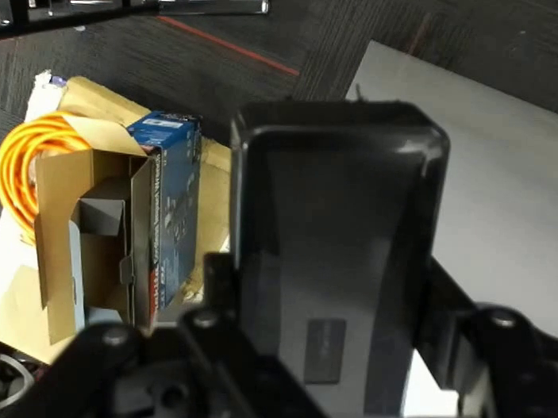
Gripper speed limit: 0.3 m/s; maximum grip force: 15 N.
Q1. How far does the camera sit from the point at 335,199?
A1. It's roughly 14.0 centimeters from the lens.

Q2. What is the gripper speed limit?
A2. 0.3 m/s

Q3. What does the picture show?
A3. A wrist or gripper camera view shows a blurry black object in front, with an open cardboard box, a coil of orange cable and a pale flat panel on a dark surface.

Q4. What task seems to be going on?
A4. A gripper seems to be holding or moving a black object, though the exact goal isn't clear.

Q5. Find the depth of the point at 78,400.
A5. That's 9.4 centimeters.

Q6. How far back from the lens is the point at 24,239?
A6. 132.6 centimeters from the camera.

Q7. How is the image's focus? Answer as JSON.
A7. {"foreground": "blurry", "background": "fairly sharp"}

